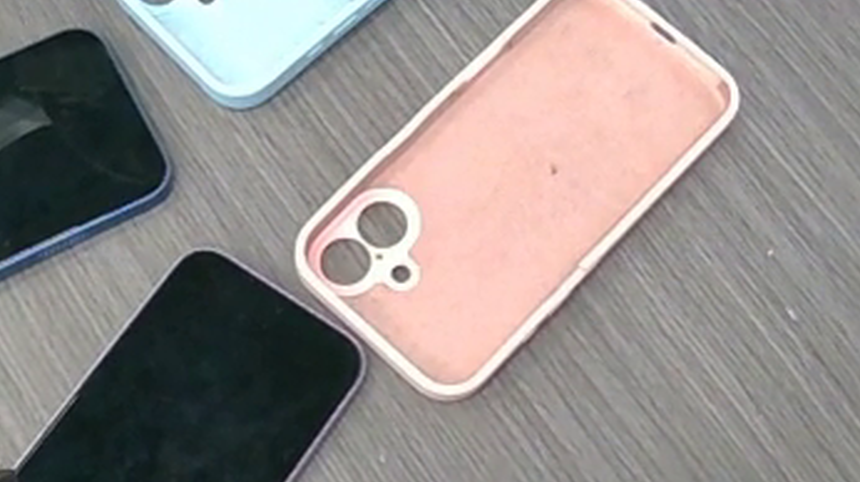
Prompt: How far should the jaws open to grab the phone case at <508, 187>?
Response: approximately 7.7 centimetres

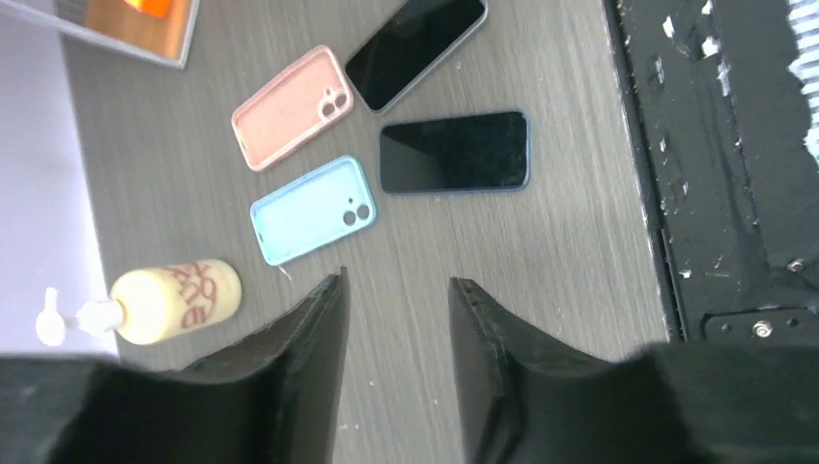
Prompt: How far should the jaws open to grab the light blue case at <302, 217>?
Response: approximately 8.0 centimetres

